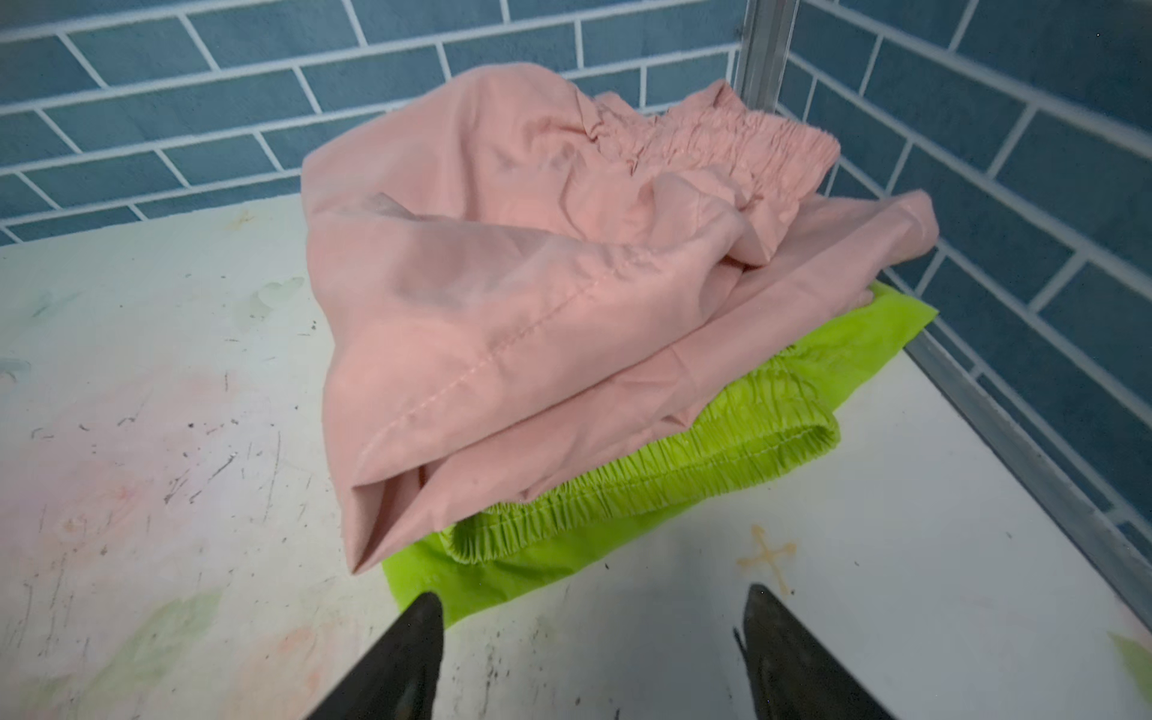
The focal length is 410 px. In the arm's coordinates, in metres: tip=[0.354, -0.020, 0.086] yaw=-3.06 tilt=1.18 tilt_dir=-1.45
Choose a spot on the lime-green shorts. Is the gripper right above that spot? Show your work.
Lime-green shorts: at (686, 461)
Spot straight below the gripper: (600, 660)
Gap right in the image ≈ 0.042 m
Gap up in the image ≈ 0.066 m
Image right, in the arm's axes = (cos(yaw), sin(yaw)) = (cos(-3.06), sin(-3.06)) = (-0.997, -0.082)
Image up, in the arm's axes = (-sin(yaw), cos(yaw)) = (0.082, -0.997)
Move = gap right × image right + gap up × image up = 0.042 × (-0.997, -0.082) + 0.066 × (0.082, -0.997) = (-0.036, -0.069) m
New position = tip + move = (0.354, -0.020) + (-0.036, -0.069) = (0.318, -0.089) m
Distance to move = √((-0.036)² + (-0.069)²) = 0.078 m
Lined up (within 0.02 m)? 0.078 ≥ 0.02, so no
